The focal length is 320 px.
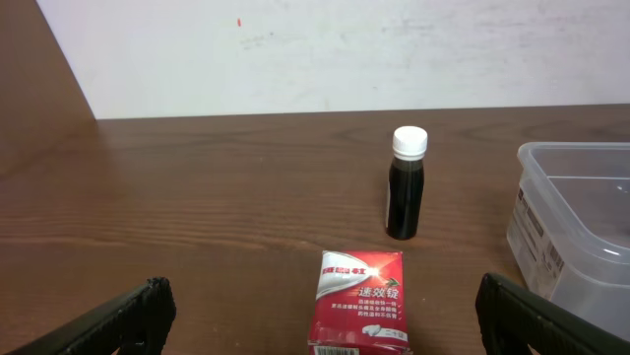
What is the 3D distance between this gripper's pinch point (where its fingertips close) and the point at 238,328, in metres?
0.202

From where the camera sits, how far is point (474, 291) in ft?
0.904

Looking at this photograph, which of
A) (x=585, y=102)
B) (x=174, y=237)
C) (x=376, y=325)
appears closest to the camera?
(x=376, y=325)

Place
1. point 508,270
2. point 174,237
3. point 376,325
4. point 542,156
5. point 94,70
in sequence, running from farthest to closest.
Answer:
point 94,70 > point 174,237 > point 508,270 > point 542,156 > point 376,325

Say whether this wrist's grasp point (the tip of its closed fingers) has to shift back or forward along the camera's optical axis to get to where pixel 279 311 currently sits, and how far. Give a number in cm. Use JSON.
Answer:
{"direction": "forward", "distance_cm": 17.9}

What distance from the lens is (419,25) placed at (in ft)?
1.680

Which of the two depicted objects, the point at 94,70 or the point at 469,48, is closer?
the point at 469,48

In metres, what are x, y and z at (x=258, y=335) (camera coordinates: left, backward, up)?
(0.048, -0.257, -0.127)

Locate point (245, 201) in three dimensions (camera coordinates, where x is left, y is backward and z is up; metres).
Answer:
(0.091, -0.406, -0.030)

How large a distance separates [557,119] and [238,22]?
554 mm

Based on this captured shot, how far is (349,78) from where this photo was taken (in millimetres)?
570

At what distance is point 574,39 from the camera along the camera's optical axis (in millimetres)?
503

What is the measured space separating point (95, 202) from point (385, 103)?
1.593 ft

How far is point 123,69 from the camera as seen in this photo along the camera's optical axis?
60.6 centimetres

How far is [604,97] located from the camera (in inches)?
21.59

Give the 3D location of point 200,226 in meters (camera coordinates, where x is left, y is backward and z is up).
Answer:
(0.137, -0.373, -0.056)

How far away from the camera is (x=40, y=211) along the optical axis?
1.385 ft

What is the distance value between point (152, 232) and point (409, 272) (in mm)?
290

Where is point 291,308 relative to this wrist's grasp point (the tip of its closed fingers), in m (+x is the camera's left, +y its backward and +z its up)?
(0.021, -0.180, -0.078)

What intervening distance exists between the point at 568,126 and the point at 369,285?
468 millimetres

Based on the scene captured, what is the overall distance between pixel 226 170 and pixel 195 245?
0.488ft

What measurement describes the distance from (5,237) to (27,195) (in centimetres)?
9.7

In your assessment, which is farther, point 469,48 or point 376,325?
point 469,48

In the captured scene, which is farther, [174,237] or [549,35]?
[549,35]

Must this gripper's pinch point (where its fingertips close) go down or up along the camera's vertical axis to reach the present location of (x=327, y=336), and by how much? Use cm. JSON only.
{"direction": "down", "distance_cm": 7.3}

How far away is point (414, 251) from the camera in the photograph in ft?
1.040

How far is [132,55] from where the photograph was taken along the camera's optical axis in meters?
0.588
